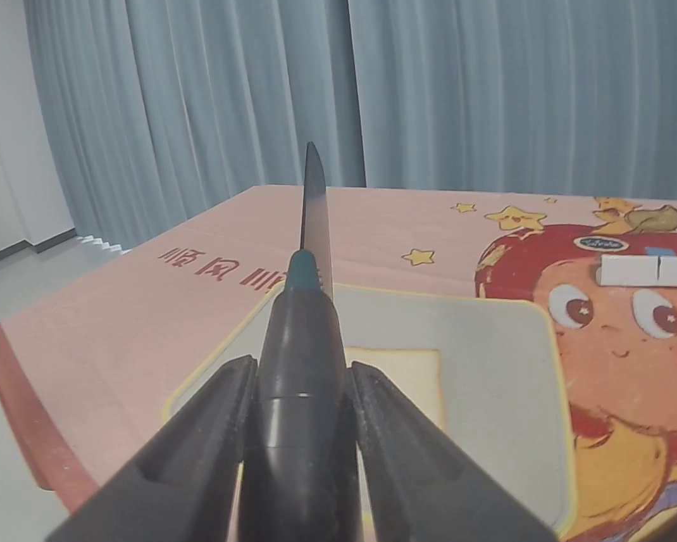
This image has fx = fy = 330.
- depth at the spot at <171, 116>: 136.1 cm.
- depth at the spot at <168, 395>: 23.1 cm.
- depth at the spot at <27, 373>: 23.6 cm.
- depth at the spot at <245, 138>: 127.2 cm.
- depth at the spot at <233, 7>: 92.5 cm.
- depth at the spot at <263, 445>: 7.0 cm.
